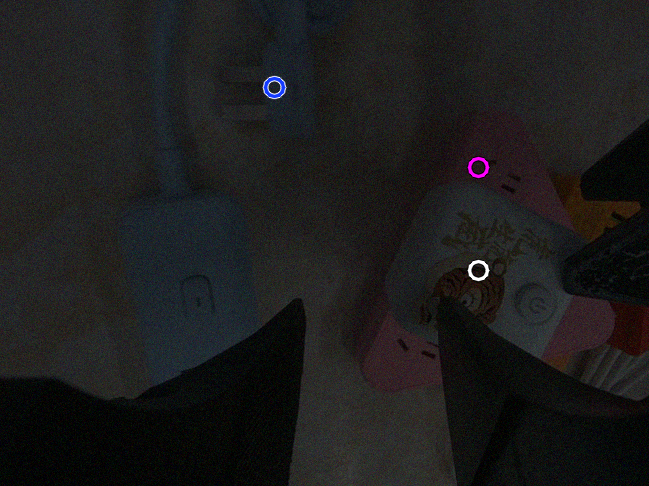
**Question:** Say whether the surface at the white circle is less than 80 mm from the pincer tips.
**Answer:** yes

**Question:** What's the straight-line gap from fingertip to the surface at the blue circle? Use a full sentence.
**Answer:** The distance from the fingertips to the surface at the blue circle is 85 mm.

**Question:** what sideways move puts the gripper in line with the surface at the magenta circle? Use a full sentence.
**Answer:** To be in line with the surface at the magenta circle, the fingertips should slide 49 mm to the right.

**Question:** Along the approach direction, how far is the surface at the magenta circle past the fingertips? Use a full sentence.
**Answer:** Along the tool axis, the surface at the magenta circle sits beyond the tool tip by 86 mm.

